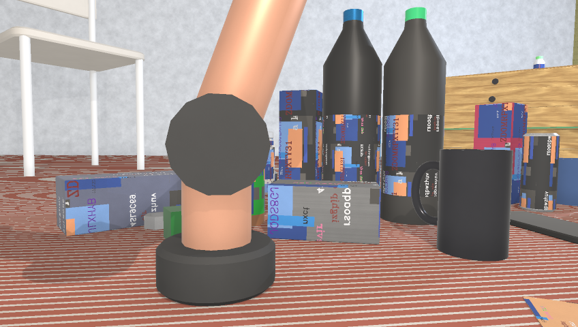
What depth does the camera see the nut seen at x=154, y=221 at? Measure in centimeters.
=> ~46.6 centimeters
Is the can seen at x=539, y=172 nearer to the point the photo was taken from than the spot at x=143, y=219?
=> No
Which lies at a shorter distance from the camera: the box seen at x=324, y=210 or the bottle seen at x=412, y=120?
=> The box
